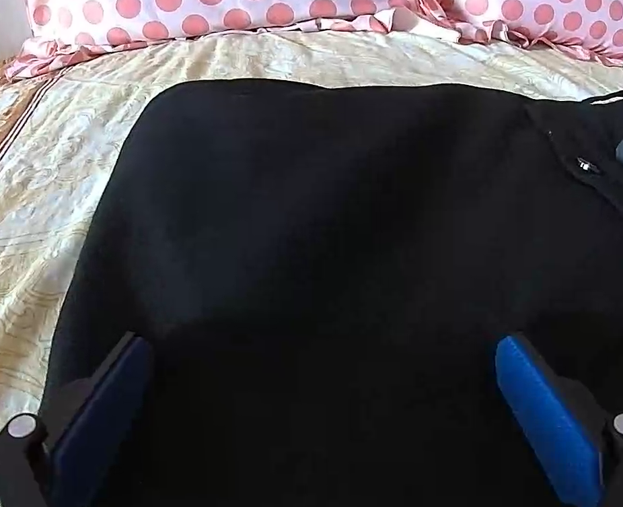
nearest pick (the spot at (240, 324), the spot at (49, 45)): the spot at (240, 324)
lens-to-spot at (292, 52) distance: 33.2 cm
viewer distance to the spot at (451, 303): 12.4 cm
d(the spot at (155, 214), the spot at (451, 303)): 10.5 cm
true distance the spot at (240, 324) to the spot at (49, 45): 47.6 cm
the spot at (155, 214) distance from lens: 14.1 cm
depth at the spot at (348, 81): 28.3 cm
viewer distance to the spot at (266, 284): 12.6 cm
